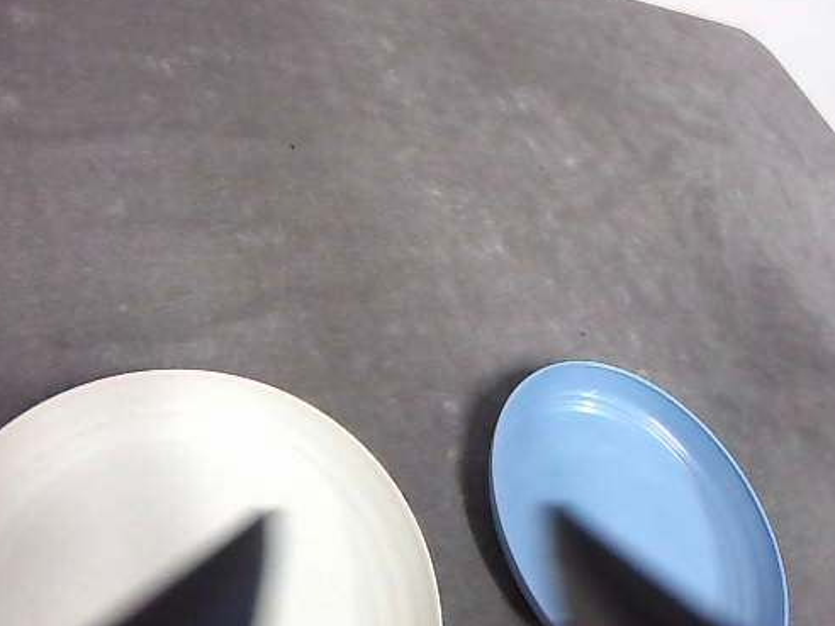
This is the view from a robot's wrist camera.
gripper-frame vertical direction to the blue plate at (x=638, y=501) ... Down
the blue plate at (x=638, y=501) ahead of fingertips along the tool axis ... 29.4 cm
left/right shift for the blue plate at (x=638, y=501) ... Right: 13.4 cm
